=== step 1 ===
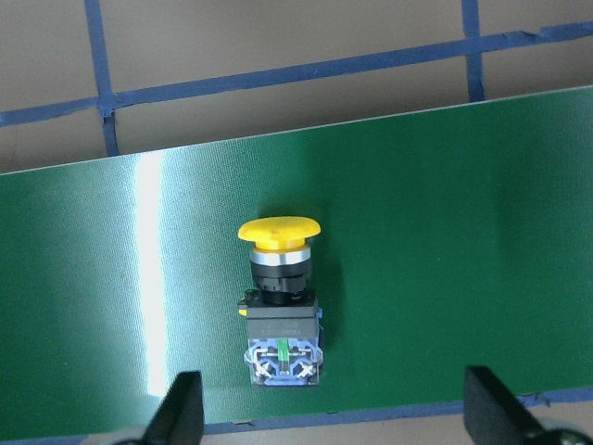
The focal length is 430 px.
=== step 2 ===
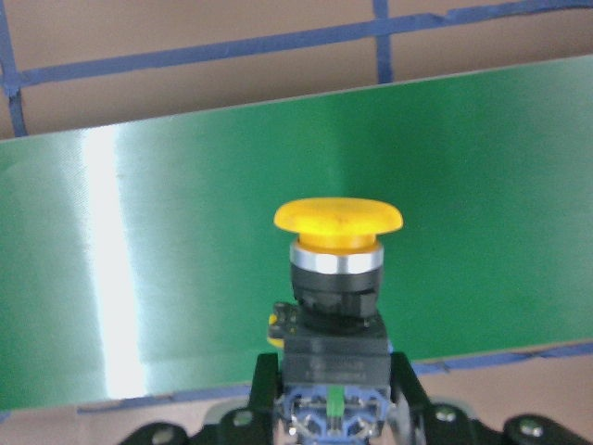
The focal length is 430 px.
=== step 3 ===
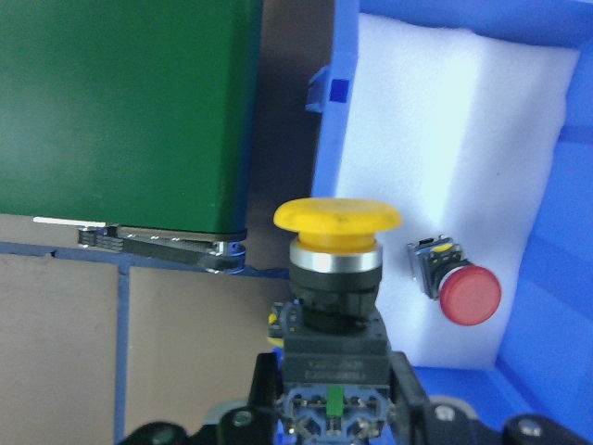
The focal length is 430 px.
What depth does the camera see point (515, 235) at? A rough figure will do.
Close to 13 in.
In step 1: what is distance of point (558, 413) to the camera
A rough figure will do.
Around 12 in.
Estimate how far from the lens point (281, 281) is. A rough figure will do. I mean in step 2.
I'd estimate 9 in.
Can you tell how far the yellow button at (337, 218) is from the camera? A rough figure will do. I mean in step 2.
I'd estimate 5 in.
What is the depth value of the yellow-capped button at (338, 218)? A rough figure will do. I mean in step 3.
Depth: 5 in.
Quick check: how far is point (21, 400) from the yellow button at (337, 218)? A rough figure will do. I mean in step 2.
About 9 in, straight-line.
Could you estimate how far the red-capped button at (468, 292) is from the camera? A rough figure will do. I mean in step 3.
Somewhere near 10 in.
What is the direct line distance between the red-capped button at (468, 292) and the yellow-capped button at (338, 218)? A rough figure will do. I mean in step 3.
Around 6 in, point to point.
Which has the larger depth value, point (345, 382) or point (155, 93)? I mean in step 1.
My answer is point (155, 93).
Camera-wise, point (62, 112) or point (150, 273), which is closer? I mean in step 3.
point (62, 112)
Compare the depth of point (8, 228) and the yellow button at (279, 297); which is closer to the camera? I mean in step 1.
Looks like the yellow button at (279, 297).
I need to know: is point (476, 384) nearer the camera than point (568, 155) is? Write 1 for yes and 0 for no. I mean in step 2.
0
